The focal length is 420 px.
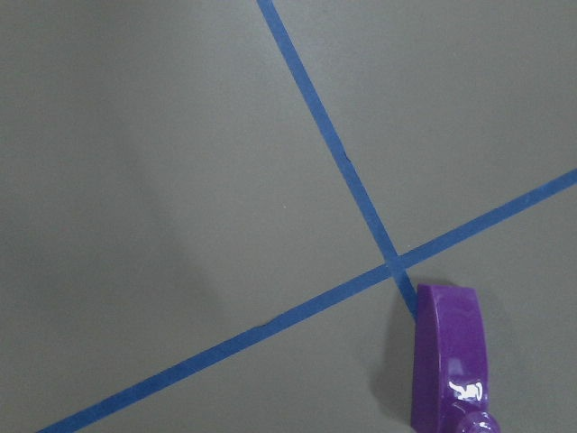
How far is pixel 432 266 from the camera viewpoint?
0.945 ft

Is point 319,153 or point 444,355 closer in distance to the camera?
point 444,355

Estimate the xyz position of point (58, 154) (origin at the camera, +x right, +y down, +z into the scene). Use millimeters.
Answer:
(-150, -42, 271)

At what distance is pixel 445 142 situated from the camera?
298 mm

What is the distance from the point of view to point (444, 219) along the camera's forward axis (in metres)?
0.292

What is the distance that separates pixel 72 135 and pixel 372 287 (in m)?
0.222

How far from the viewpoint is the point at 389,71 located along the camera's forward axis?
0.299 metres

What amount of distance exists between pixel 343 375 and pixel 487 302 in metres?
0.112

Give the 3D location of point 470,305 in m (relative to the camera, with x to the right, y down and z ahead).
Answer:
(0.113, 0.054, 0.261)

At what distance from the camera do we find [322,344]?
0.905 ft

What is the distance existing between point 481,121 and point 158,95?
0.228 m

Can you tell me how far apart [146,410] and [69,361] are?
0.057m

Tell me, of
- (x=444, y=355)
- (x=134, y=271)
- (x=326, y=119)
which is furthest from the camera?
(x=326, y=119)

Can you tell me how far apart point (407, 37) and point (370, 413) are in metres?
0.262

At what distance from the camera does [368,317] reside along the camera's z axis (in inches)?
11.04

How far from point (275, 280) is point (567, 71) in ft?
0.876

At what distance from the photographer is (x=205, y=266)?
27.3 cm

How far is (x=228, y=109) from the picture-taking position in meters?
0.285

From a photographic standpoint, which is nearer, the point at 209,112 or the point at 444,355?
the point at 444,355

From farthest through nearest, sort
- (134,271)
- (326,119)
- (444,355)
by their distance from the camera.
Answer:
(326,119) > (134,271) > (444,355)

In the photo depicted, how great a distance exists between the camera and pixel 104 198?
0.891ft

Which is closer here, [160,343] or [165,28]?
[160,343]

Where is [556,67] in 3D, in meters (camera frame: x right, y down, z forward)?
(0.200, -0.113, 0.311)
